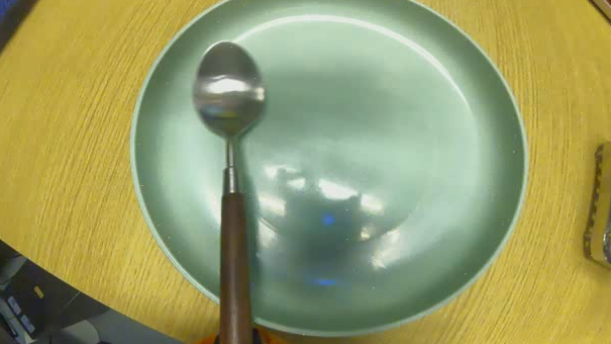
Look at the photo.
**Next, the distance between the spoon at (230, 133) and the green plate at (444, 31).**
roughly 0.143 m

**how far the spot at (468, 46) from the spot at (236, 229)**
roughly 0.172 m

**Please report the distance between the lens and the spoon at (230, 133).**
roughly 0.167 m

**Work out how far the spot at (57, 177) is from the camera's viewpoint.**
roughly 0.178 m

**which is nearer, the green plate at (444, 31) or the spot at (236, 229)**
the spot at (236, 229)

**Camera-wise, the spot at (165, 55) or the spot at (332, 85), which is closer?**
the spot at (165, 55)

